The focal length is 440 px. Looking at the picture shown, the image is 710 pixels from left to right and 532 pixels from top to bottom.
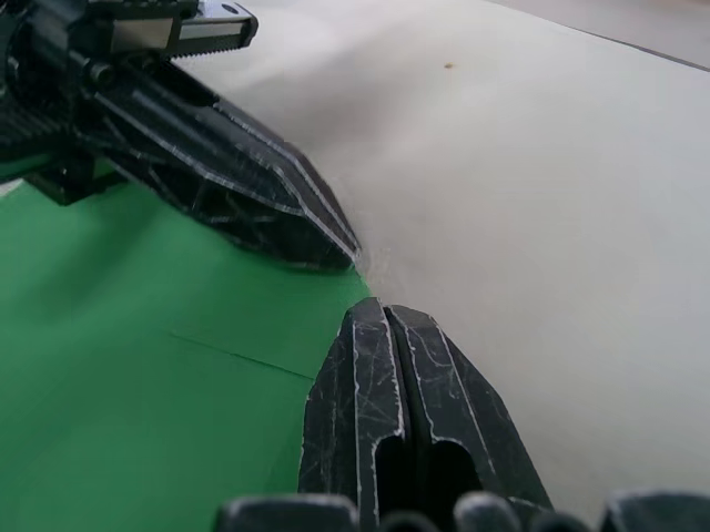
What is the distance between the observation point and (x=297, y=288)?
0.377ft

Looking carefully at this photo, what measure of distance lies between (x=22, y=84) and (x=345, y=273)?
87mm

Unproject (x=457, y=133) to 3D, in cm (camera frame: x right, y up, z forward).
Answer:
(3.4, 4.4, 14.6)

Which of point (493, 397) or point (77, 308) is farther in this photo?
point (77, 308)

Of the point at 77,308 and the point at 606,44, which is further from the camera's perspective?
the point at 606,44

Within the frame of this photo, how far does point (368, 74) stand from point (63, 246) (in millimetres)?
123

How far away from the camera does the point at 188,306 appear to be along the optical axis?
111 millimetres

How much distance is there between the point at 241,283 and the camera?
116 millimetres

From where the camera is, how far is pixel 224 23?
0.13 meters

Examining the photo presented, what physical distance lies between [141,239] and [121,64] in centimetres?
4.5

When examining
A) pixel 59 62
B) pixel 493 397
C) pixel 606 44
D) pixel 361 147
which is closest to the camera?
pixel 493 397

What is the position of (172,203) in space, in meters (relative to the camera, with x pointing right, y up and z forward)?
(-0.045, 0.015, 0.108)

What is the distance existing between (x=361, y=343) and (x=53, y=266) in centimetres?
9.8

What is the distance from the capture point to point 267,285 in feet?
0.38

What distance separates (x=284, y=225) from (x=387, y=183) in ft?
0.14

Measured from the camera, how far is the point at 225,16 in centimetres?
13.8

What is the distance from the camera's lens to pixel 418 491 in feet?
0.19

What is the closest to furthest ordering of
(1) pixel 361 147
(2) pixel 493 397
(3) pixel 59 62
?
(2) pixel 493 397 < (3) pixel 59 62 < (1) pixel 361 147

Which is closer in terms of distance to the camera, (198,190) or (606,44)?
(198,190)

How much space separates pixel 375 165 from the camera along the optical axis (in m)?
0.14

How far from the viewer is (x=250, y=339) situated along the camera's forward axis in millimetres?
104

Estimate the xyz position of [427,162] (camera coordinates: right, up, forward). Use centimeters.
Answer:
(2.3, 3.2, 13.7)

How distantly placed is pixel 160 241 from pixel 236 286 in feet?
0.09
